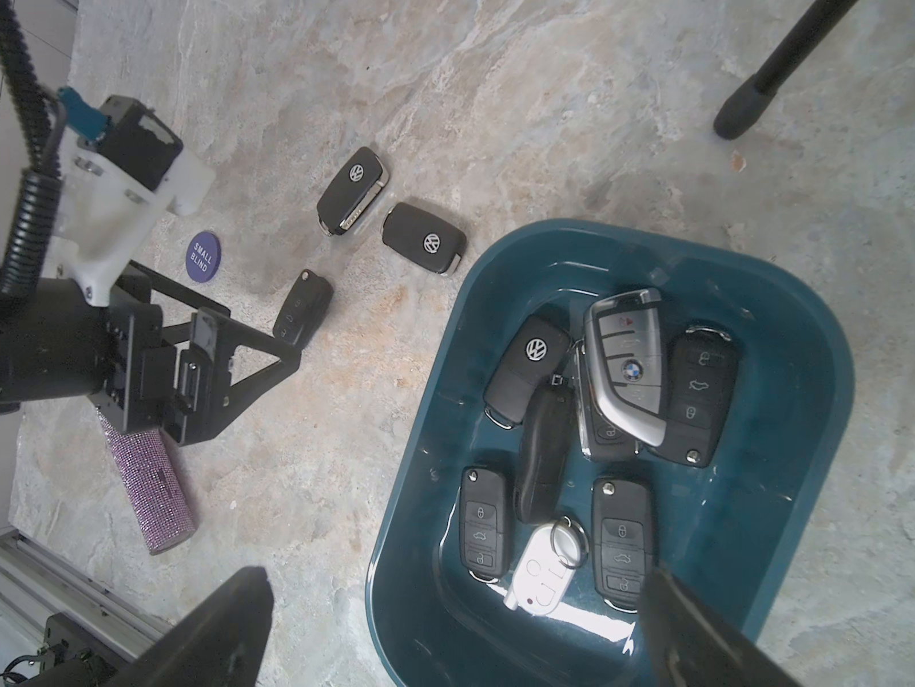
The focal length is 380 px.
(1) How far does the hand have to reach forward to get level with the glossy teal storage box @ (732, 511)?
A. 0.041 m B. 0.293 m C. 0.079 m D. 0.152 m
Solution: C
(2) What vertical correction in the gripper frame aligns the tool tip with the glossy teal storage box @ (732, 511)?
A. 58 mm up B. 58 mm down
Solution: B
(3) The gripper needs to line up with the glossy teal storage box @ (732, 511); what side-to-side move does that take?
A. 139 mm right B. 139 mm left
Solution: A
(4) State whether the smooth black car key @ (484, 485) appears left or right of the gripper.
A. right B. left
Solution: A
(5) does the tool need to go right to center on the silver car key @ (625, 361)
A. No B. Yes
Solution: B
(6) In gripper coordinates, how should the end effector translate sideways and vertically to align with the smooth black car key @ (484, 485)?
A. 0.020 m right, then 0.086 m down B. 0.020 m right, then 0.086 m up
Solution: A
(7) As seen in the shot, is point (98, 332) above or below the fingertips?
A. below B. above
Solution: B
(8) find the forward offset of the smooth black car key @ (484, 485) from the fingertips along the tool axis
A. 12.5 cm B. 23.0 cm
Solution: A
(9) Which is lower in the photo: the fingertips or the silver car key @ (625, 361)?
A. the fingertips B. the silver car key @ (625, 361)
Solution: A
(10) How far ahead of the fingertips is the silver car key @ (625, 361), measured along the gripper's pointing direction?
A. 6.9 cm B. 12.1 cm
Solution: B
